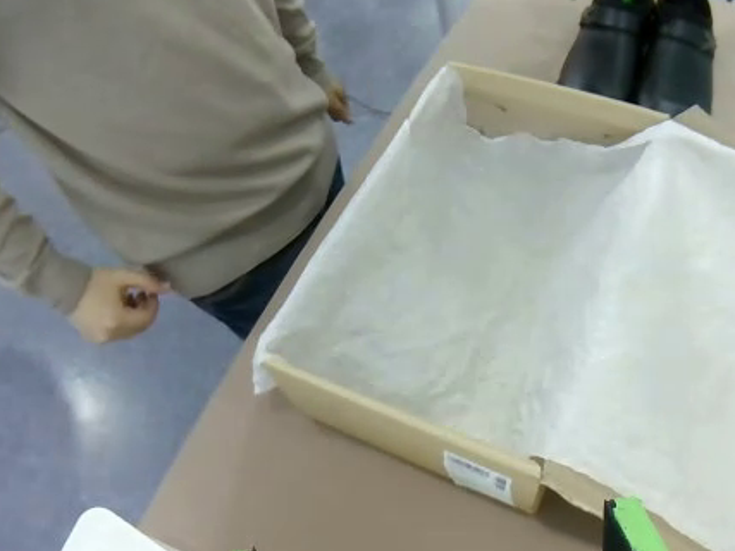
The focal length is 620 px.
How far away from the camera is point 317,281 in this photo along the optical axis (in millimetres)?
455

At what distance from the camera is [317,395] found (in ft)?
1.422

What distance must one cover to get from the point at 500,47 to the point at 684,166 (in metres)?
0.352

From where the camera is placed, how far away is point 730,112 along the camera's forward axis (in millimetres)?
626

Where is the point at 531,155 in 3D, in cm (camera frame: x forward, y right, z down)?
(60.3, 16.2, -12.1)

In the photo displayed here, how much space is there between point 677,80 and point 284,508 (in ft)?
1.892

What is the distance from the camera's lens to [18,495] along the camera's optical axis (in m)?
1.647

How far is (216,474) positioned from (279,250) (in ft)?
1.076

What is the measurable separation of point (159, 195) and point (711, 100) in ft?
1.972

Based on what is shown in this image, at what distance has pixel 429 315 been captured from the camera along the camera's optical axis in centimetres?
56.0

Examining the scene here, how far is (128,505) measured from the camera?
1.561 m

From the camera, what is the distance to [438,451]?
400 millimetres

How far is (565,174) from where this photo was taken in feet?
1.924

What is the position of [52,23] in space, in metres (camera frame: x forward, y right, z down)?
(0.446, -0.259, -0.214)

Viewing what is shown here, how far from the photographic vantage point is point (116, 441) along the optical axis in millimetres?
1671

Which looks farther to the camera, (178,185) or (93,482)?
(93,482)

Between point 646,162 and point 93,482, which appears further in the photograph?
point 93,482

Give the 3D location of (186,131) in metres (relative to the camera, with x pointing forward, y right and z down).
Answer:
(0.582, -0.175, -0.142)

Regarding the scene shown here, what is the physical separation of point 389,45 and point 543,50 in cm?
153.9

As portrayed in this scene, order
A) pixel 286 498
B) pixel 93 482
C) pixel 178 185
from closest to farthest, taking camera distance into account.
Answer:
pixel 286 498, pixel 178 185, pixel 93 482

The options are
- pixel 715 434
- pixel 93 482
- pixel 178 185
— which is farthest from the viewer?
pixel 93 482

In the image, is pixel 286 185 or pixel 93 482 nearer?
pixel 286 185

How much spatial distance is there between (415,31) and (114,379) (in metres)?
1.579
